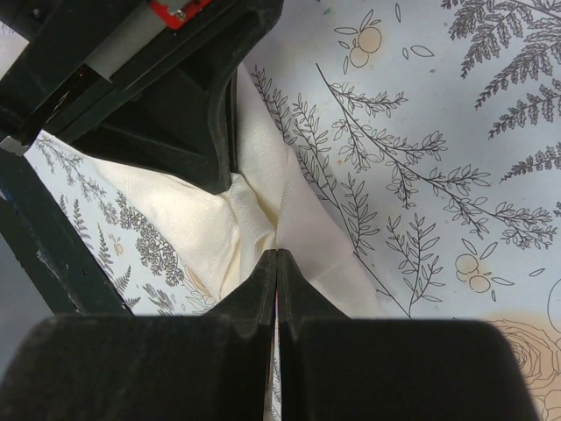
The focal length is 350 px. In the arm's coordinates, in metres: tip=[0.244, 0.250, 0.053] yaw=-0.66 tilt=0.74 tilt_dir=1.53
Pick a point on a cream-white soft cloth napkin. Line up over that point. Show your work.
Cream-white soft cloth napkin: at (221, 232)
Going straight down, the gripper lands at: (314, 231)
Gap right in the picture ≈ -0.044 m
Gap up in the picture ≈ -0.002 m
Picture right, in the arm's axes = (cos(yaw), sin(yaw)) = (cos(-0.66), sin(-0.66)) = (0.790, -0.613)
Picture up, in the arm's axes = (-sin(yaw), cos(yaw)) = (0.613, 0.790)
Move = gap right × picture right + gap up × picture up = -0.044 × (0.790, -0.613) + (-0.002) × (0.613, 0.790) = (-0.036, 0.025) m
Goal = tip + move = (0.244, 0.250) + (-0.036, 0.025) = (0.208, 0.275) m
Length of the move = √((-0.036)² + 0.025²) = 0.044 m
Lined up already (within 0.02 m)? 0.044 ≥ 0.02, so no
